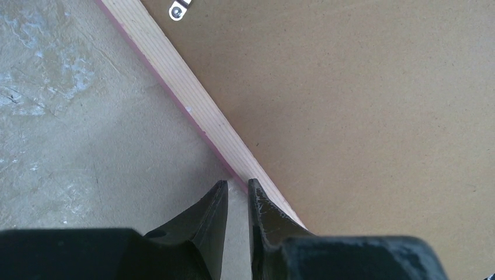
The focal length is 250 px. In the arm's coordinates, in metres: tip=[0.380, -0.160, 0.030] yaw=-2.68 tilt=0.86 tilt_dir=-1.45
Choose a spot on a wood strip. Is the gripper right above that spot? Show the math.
Wood strip: at (126, 11)
Spot straight below the gripper: (233, 182)
Error right in the picture ~ -0.060 m
Error up in the picture ~ 0.091 m
Picture right, in the arm's axes = (cos(yaw), sin(yaw)) = (cos(-2.68), sin(-2.68)) = (-0.895, -0.445)
Picture up, in the arm's axes = (-sin(yaw), cos(yaw)) = (0.445, -0.895)
Move = error right * picture right + error up * picture up = -0.060 * (-0.895, -0.445) + 0.091 * (0.445, -0.895) = (0.094, -0.055) m
New position = tip + move = (0.380, -0.160) + (0.094, -0.055) = (0.474, -0.215) m
Length of the move = sqrt(0.094**2 + (-0.055)**2) = 0.109 m
Lined up (within 0.02 m)? 0.109 >= 0.02, so no
